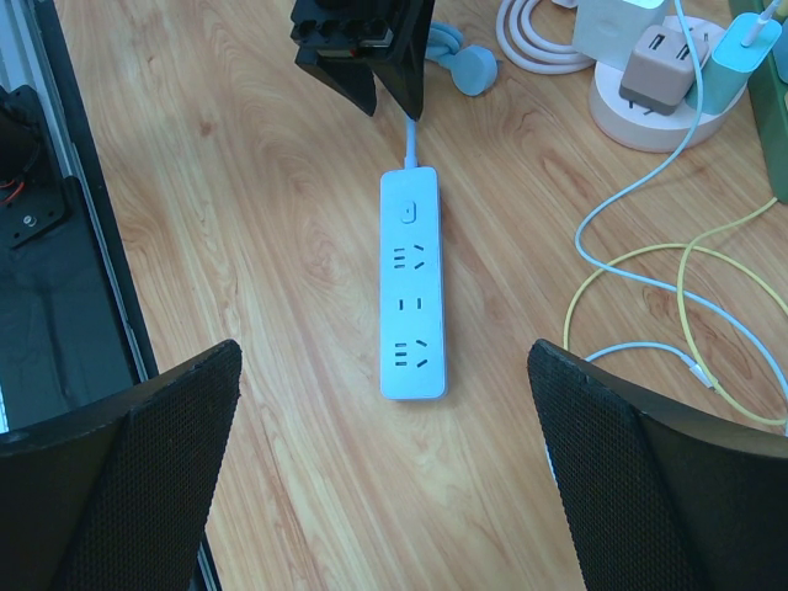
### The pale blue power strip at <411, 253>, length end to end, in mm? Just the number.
171

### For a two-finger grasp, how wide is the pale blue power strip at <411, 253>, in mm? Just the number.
43

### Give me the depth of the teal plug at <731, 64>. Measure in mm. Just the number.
286

